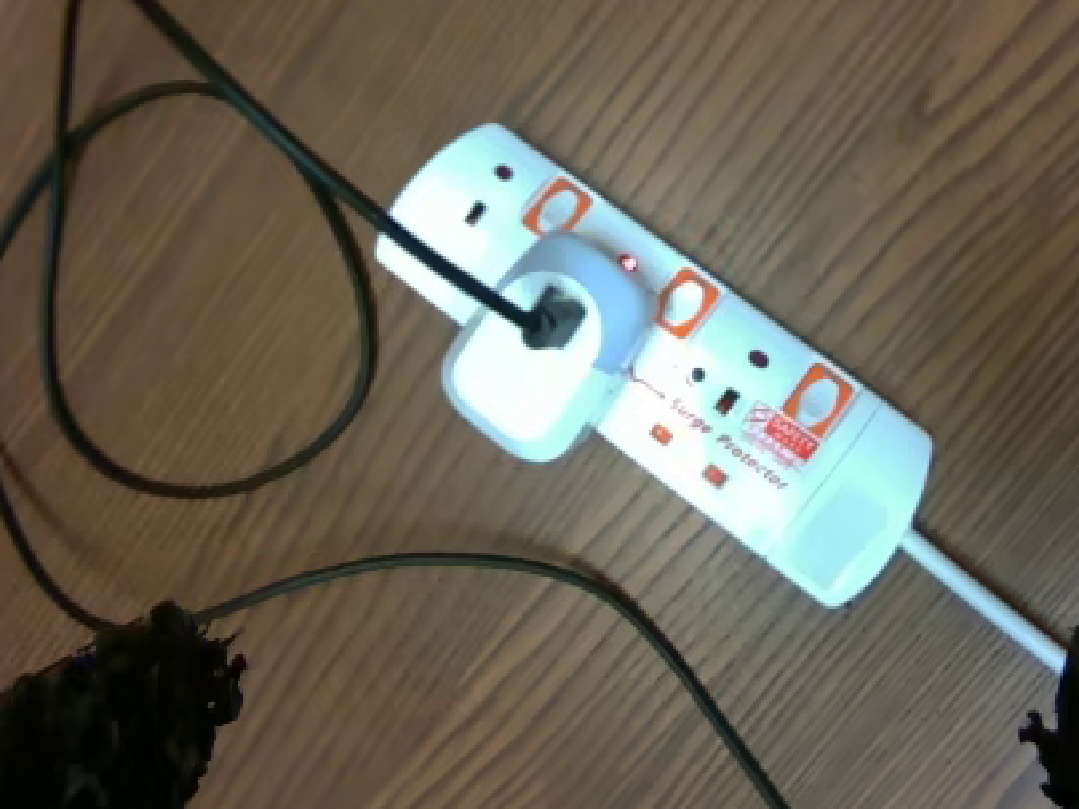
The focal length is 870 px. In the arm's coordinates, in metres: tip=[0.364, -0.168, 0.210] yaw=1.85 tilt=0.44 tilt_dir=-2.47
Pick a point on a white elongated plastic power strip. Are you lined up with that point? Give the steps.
White elongated plastic power strip: pixel (762, 431)
Spot straight below the gripper: (752, 437)
Error right in the image ≈ 0.004 m
Error up in the image ≈ 0.002 m
Image right, in the arm's axes = (cos(yaw), sin(yaw)) = (cos(1.85), sin(1.85)) = (-0.276, 0.961)
Image up, in the arm's axes = (-sin(yaw), cos(yaw)) = (-0.961, -0.276)
Move = error right × image right + error up × image up = 0.004 × (-0.276, 0.961) + 0.002 × (-0.961, -0.276) = (-0.003, 0.003) m
Target = tip + move = (0.364, -0.168) + (-0.003, 0.003) = (0.361, -0.165) m
Distance to move = √((-0.003)² + 0.003²) = 0.004 m
Lined up (within 0.02 m)? 0.004 < 0.02, so yes
